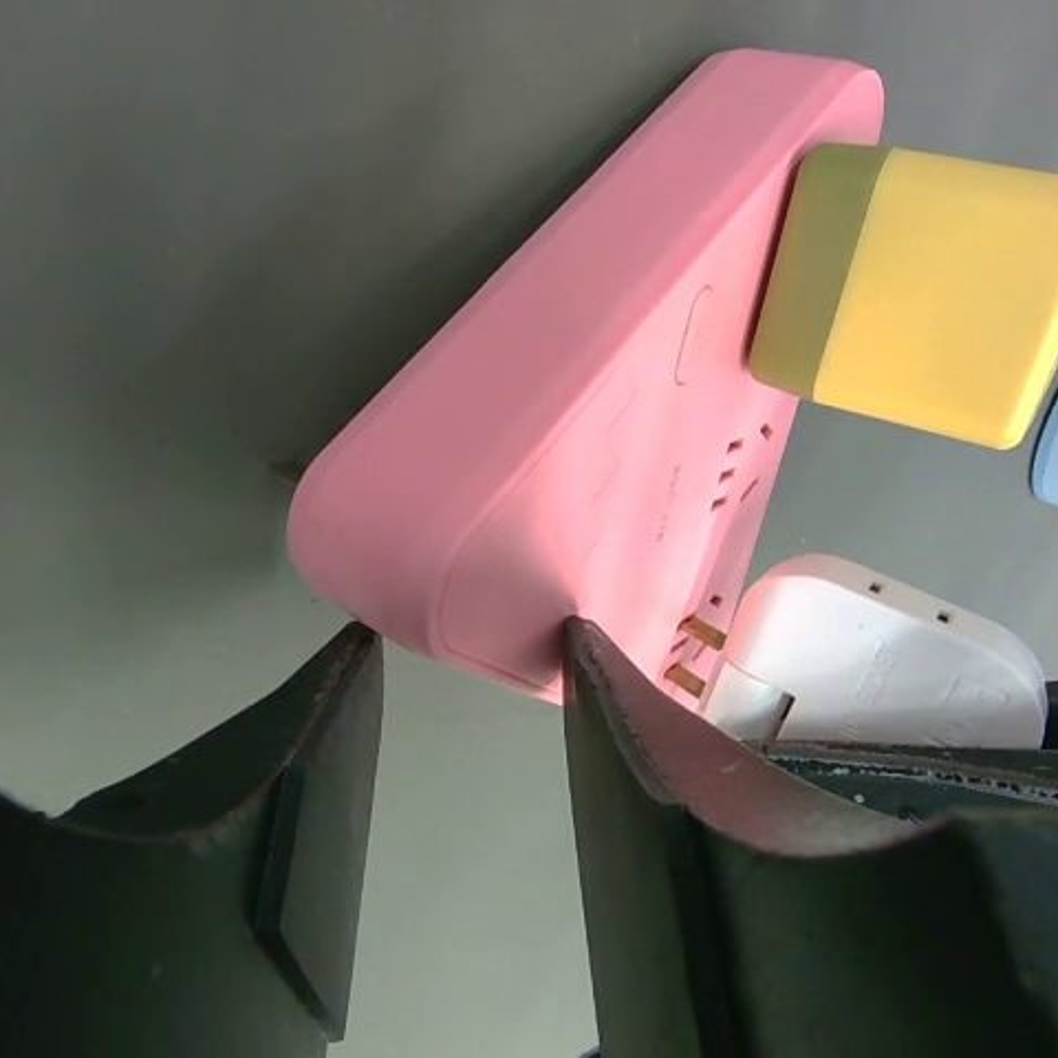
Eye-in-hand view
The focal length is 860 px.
Euclidean the white adapter at 836,651–the pink power strip at 571,452: 78 mm
the white adapter camera range: 161 mm
object width the white adapter: 32 mm
